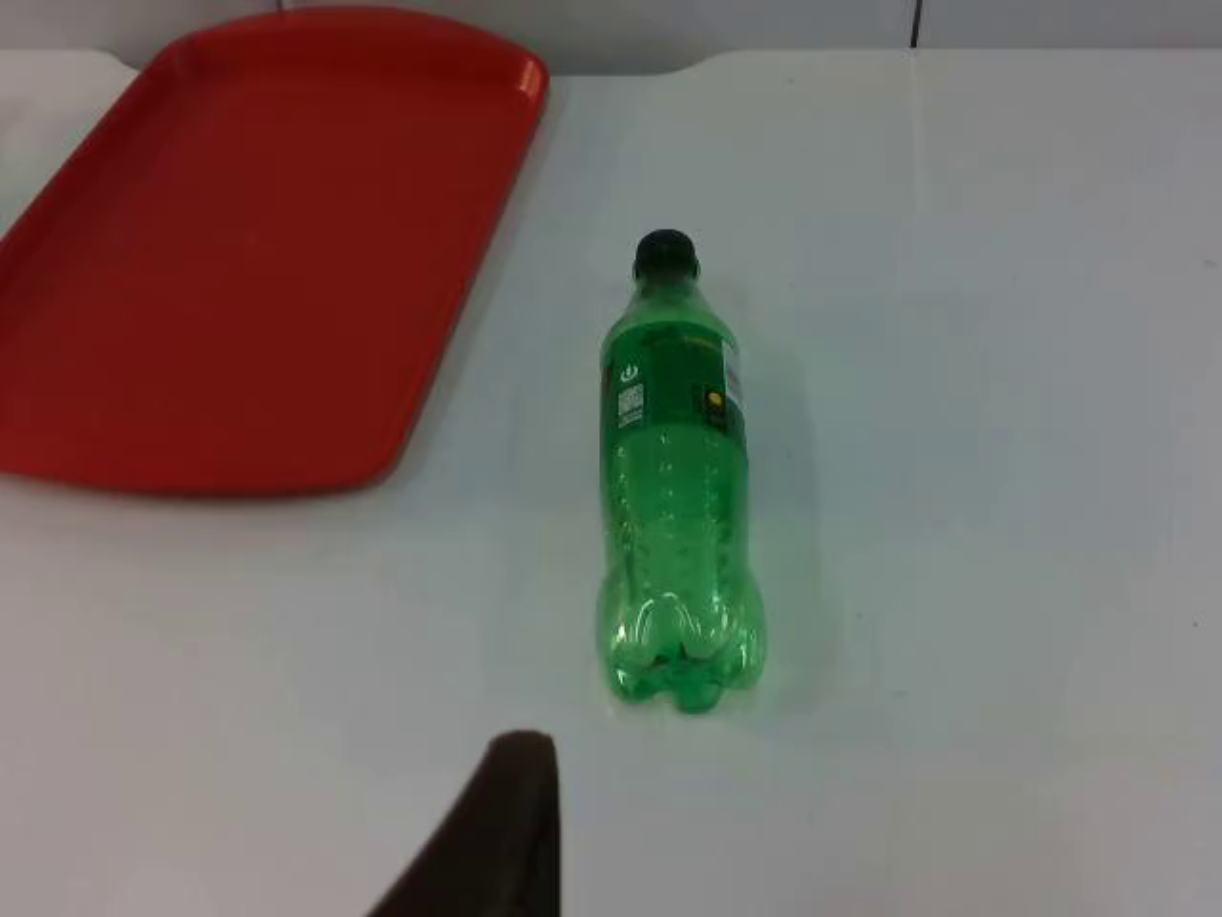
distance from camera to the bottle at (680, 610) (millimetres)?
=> About 418 mm from the camera.
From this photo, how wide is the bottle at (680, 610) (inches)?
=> 2.2 in or so.
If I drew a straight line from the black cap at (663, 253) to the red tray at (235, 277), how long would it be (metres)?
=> Around 0.232 m.
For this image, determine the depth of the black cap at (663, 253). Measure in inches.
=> Roughly 21.5 in.
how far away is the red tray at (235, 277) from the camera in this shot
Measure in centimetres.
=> Its depth is about 61.5 cm.
